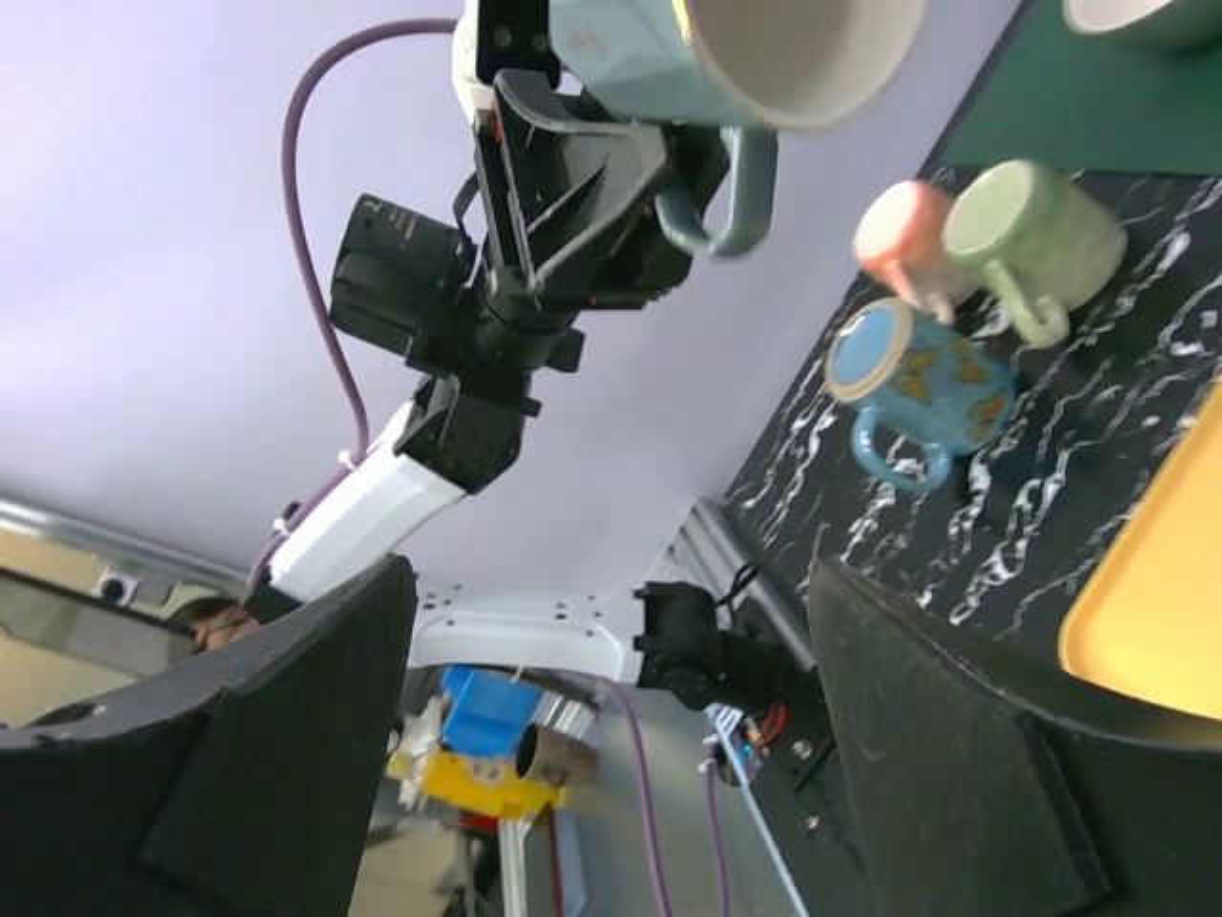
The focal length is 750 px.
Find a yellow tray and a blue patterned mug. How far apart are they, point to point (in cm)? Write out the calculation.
Yellow tray: at (1142, 625), depth: about 40.5 cm
Blue patterned mug: at (905, 371), depth: about 51.7 cm
Offset across the image: about 17.7 cm
Depth offset = 51.7 - 40.5 = 11.2 cm
Straight-line distance = sqrt(offset across the image^2 + depth offset^2) = sqrt(17.7^2 + 11.2^2) = 20.9 cm
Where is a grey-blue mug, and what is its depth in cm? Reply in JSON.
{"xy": [760, 67], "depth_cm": 20.1}
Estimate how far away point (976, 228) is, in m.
0.52
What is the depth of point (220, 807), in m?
0.07
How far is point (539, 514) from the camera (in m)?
0.89
